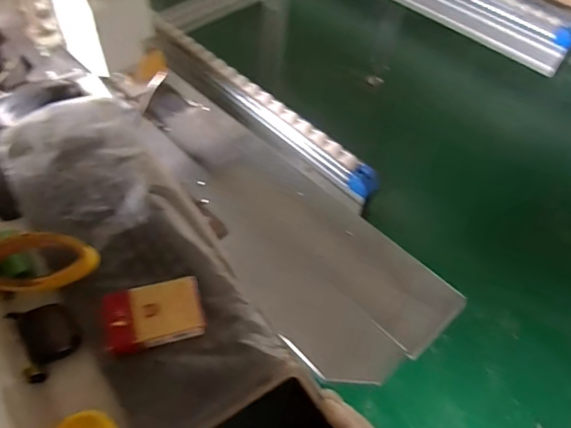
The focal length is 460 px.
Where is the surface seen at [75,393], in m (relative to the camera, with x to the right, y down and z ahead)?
(-0.205, 0.175, 0.433)

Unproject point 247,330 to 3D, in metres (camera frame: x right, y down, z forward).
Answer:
(-0.039, 0.116, 0.453)

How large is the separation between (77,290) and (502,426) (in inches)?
54.65

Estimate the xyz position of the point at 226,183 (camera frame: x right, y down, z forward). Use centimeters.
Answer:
(-10.3, -5.3, 79.3)

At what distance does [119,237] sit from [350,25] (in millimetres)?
1893

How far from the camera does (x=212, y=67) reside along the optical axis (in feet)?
3.186

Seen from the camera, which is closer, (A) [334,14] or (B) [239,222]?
(B) [239,222]

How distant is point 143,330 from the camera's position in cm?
41.5

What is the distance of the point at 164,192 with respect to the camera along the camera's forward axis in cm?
53.7

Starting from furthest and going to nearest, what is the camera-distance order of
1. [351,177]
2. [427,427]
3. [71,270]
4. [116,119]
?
[427,427] > [351,177] > [116,119] > [71,270]

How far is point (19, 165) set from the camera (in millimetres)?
551

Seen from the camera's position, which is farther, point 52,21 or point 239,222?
point 52,21

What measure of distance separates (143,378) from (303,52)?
1.986 m

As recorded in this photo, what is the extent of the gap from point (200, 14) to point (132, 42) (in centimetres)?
66.1

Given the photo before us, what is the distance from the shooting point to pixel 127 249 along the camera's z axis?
0.496m

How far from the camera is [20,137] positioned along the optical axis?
0.570m

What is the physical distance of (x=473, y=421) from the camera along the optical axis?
1.424 meters

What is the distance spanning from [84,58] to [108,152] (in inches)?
18.17

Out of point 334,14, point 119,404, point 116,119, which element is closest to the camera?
point 119,404

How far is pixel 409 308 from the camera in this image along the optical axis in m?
0.655

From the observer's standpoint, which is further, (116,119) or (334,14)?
(334,14)

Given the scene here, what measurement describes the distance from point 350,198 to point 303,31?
1502 mm

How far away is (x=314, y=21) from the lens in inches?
82.34
